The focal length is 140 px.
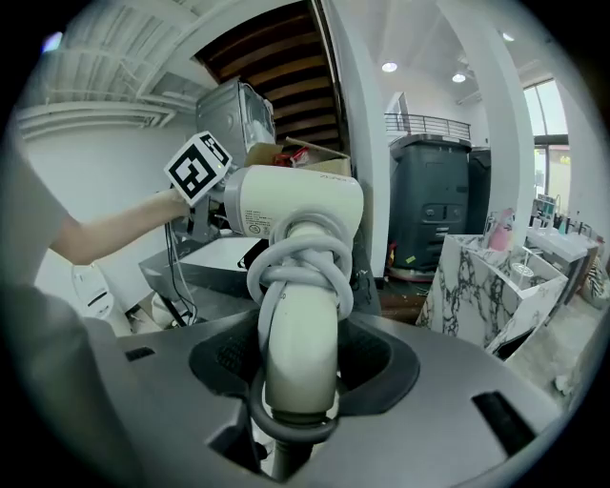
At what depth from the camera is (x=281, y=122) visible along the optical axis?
181.1 centimetres

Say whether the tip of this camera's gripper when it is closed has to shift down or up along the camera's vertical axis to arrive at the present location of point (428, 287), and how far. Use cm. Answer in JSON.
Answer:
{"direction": "down", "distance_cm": 27.5}

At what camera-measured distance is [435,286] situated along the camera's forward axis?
22.48 inches

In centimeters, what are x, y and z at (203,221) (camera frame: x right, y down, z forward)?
(-14.5, -2.8, 18.1)

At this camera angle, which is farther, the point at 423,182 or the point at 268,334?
the point at 423,182

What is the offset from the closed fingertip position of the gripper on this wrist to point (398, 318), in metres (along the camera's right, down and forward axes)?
(0.587, 0.426, 0.625)

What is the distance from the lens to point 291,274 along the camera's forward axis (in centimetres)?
7.5

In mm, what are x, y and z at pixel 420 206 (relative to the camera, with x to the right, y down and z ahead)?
(740, -223, 760)

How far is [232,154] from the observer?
904mm

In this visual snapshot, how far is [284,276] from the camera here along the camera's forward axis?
7.5 cm

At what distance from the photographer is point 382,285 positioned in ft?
3.116

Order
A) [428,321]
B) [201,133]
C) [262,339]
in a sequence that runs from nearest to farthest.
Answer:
[262,339] < [201,133] < [428,321]

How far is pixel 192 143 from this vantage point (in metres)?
0.127

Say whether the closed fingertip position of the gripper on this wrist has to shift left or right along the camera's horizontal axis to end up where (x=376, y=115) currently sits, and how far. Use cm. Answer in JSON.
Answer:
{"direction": "right", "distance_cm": 38.6}

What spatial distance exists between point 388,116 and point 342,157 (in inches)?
200.41

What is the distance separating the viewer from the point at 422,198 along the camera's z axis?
73.9cm

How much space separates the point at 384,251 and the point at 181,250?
1.119 m

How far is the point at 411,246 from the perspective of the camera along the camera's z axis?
2.821 ft

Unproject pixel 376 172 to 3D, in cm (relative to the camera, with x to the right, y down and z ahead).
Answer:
(39.3, -37.2, 69.4)

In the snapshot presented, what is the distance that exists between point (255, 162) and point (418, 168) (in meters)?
0.970

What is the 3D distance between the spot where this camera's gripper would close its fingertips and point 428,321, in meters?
0.900

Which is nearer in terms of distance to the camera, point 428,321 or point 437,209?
point 428,321

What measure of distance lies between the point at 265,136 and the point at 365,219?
1.048 meters

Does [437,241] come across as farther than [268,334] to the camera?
Yes

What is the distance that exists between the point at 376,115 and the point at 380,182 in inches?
14.61

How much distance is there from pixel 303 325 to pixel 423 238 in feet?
3.590

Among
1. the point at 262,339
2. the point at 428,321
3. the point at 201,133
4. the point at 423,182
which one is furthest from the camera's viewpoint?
the point at 423,182
